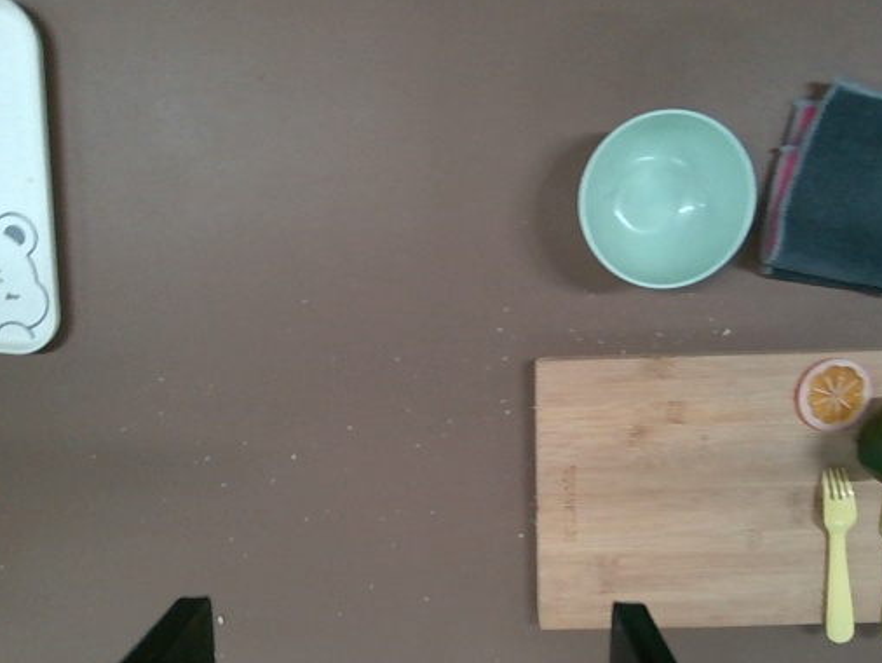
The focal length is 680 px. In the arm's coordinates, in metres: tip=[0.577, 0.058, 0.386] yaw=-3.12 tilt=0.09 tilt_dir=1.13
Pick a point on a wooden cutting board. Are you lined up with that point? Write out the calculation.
Wooden cutting board: at (680, 464)
Going straight down, the gripper lands at: (464, 352)
Offset right in the image ~ 0.174 m
Offset up in the image ~ -0.090 m
Image right, in the arm's axes = (cos(yaw), sin(yaw)) = (cos(-3.12), sin(-3.12)) = (-1.000, -0.022)
Image up, in the arm's axes = (-sin(yaw), cos(yaw)) = (0.022, -1.000)
Move = offset right * image right + offset up * image up = 0.174 * (-1.000, -0.022) + (-0.090) * (0.022, -1.000) = (-0.176, 0.086) m
Target = tip + move = (0.577, 0.058) + (-0.176, 0.086) = (0.401, 0.144) m
Distance to move = sqrt((-0.176)**2 + 0.086**2) = 0.196 m
Lined up (within 0.02 m)? 0.196 >= 0.02, so no
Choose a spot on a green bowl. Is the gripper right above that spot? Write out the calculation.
Green bowl: at (670, 185)
Going straight down, the gripper lands at: (464, 352)
Offset right in the image ~ 0.153 m
Offset up in the image ~ 0.127 m
Image right, in the arm's axes = (cos(yaw), sin(yaw)) = (cos(-3.12), sin(-3.12)) = (-1.000, -0.022)
Image up, in the arm's axes = (-sin(yaw), cos(yaw)) = (0.022, -1.000)
Move = offset right * image right + offset up * image up = 0.153 * (-1.000, -0.022) + 0.127 * (0.022, -1.000) = (-0.150, -0.130) m
Target = tip + move = (0.577, 0.058) + (-0.150, -0.130) = (0.427, -0.072) m
Distance to move = sqrt((-0.150)**2 + (-0.130)**2) = 0.198 m
Lined up (within 0.02 m)? 0.198 >= 0.02, so no
